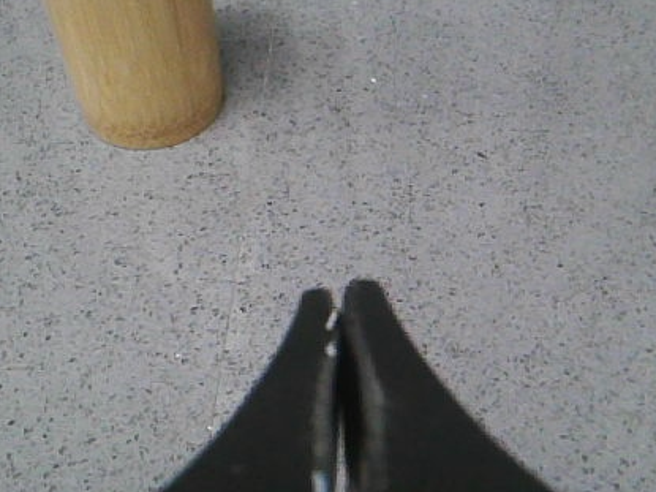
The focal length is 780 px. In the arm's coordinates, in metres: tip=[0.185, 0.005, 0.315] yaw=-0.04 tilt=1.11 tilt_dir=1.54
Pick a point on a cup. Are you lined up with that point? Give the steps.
Cup: pixel (128, 0)
Going straight down, the gripper lands: below the picture
Gap right in the picture ≈ -0.096 m
Gap up in the picture ≈ 0.215 m
Picture right, in the arm's axes = (cos(yaw), sin(yaw)) = (cos(-0.04), sin(-0.04)) = (0.999, -0.040)
Picture up, in the arm's axes = (-sin(yaw), cos(yaw)) = (0.040, 0.999)
Move = gap right × picture right + gap up × picture up = -0.096 × (0.999, -0.040) + 0.215 × (0.040, 0.999) = (-0.087, 0.219) m
New position = tip + move = (0.185, 0.005) + (-0.087, 0.219) = (0.098, 0.224) m
Distance to move = √((-0.087)² + 0.219²) = 0.236 m
Lined up (within 0.02 m)? 0.236 ≥ 0.02, so no
